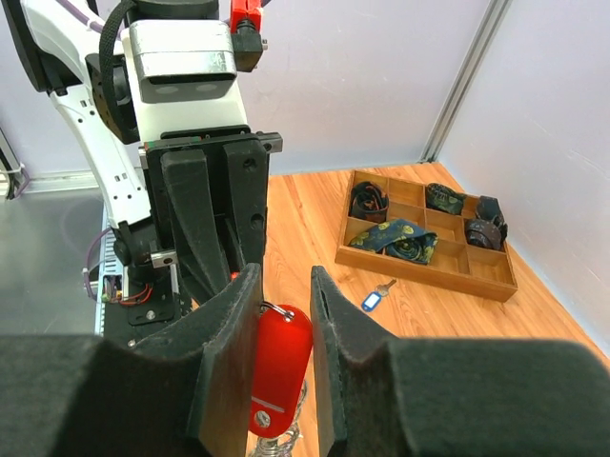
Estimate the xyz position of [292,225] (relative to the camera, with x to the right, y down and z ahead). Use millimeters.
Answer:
(-21, -2, 796)

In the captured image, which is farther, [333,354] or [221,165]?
[221,165]

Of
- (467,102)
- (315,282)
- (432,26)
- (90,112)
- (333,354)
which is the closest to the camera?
(333,354)

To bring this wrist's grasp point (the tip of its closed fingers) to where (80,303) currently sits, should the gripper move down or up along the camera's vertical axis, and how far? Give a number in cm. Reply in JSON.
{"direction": "down", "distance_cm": 10.7}

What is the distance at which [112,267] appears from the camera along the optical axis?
66.0cm

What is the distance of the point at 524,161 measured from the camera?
2.628ft

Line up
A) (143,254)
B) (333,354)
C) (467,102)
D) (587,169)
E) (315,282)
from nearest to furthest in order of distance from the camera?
1. (333,354)
2. (315,282)
3. (143,254)
4. (587,169)
5. (467,102)

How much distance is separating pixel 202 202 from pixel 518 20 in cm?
88.1

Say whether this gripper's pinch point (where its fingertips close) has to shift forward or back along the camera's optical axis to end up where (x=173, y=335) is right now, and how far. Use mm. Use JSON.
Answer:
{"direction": "back", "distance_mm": 72}

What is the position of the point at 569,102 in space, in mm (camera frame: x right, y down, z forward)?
(509, -236, 697)

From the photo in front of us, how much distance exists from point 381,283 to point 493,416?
0.710 meters

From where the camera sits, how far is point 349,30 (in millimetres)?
765

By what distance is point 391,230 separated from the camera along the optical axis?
0.733 m

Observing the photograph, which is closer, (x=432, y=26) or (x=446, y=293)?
(x=446, y=293)

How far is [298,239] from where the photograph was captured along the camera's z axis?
772mm

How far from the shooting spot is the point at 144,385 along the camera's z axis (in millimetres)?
46

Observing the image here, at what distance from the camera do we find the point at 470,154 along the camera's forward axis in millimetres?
947

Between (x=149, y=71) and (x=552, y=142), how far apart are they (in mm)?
819

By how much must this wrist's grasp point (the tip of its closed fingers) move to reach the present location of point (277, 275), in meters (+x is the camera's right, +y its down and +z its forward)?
(-0.039, 0.074, 0.551)

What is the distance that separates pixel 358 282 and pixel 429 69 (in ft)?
1.815

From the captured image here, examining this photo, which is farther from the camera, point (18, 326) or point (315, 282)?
point (18, 326)

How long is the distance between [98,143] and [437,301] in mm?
629

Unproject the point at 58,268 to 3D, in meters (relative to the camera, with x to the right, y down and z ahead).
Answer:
(-0.427, 0.073, 0.643)

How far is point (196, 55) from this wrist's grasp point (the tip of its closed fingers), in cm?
10.3

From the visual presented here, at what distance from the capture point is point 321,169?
1.008m

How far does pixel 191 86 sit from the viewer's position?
0.579ft
